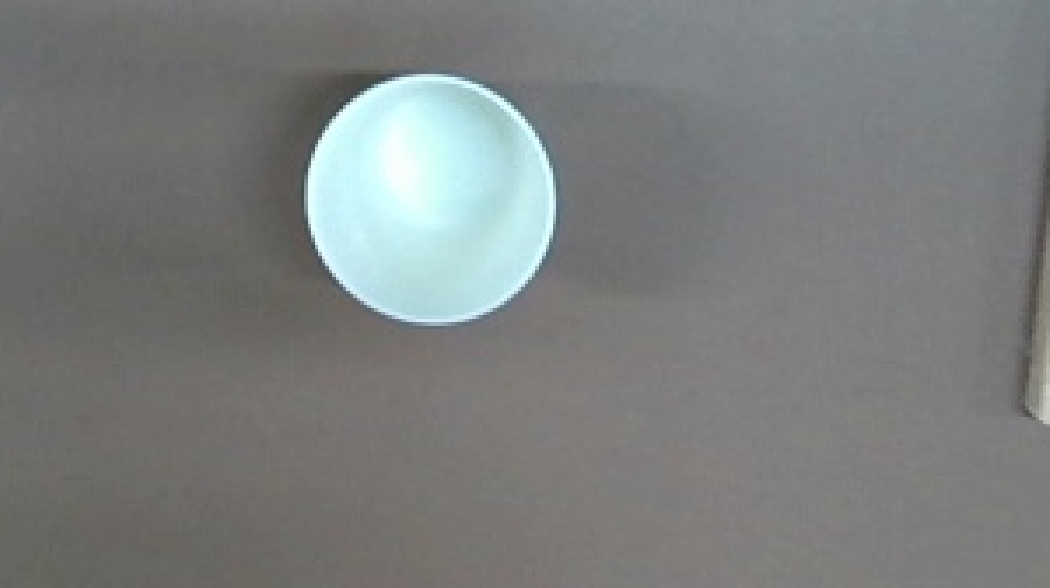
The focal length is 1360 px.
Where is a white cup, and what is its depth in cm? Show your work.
Pixel: (428, 173)
Endpoints: (306, 199), (554, 199)
Apparent size = 554 − 306 = 248 px
True size ≈ 8.0 cm
Distance from the camera = focal length × true size / apparent size = 1360 × 8.0 / 248 = 43.9 cm
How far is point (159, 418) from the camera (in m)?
0.504
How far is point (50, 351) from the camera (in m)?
0.502
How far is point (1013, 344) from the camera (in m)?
0.492
